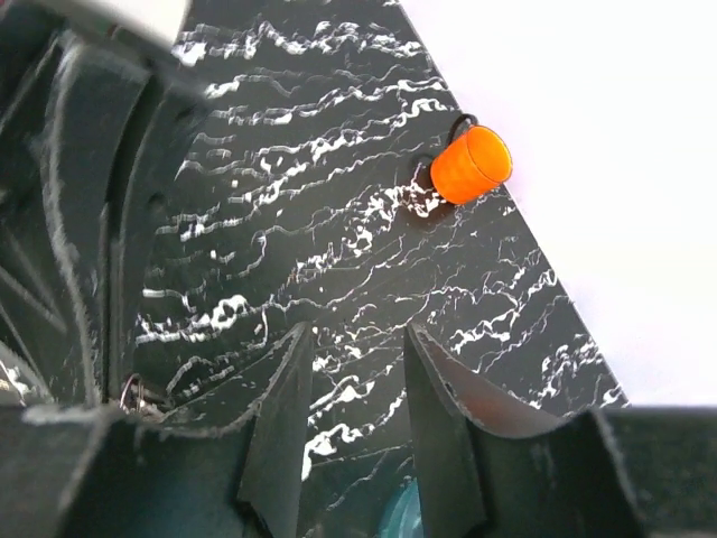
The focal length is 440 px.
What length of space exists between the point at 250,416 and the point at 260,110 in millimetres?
532

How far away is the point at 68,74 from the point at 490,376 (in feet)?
1.899

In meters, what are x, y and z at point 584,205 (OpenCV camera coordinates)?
(0.337, -0.104, 0.664)

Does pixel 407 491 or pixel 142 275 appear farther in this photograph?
pixel 407 491

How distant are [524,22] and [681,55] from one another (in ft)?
0.681

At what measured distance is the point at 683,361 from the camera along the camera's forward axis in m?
0.647

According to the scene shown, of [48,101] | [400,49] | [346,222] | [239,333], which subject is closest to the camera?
[48,101]

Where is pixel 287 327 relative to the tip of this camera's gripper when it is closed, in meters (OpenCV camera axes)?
(-0.079, 0.039, 0.323)

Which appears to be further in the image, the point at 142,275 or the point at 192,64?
the point at 192,64

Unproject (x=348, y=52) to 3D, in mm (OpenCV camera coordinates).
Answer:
(-21, -332, 654)

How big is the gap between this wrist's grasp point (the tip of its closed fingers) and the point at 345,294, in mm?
373

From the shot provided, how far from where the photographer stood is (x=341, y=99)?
0.616 meters

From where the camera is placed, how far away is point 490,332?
62.4 cm

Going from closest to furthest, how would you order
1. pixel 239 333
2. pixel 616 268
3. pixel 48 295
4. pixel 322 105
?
pixel 48 295
pixel 239 333
pixel 322 105
pixel 616 268

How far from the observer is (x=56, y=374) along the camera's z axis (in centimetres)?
14.2

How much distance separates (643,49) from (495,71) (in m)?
0.206

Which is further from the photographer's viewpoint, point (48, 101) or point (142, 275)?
point (142, 275)

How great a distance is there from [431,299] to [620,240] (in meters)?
0.307

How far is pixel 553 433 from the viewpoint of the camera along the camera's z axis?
0.126 ft

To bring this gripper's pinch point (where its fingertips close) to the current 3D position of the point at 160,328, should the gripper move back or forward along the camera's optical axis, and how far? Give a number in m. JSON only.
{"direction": "forward", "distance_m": 0.260}

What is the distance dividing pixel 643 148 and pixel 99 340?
0.657m

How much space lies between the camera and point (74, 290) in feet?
0.436

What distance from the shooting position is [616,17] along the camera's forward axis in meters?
0.537

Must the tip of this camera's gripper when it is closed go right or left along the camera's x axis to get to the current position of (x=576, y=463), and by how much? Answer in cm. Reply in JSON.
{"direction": "right", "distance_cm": 1.9}

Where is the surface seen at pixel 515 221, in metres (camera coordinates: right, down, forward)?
(0.255, -0.087, 0.731)

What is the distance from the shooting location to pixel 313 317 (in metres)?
0.492

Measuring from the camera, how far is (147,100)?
0.132 metres
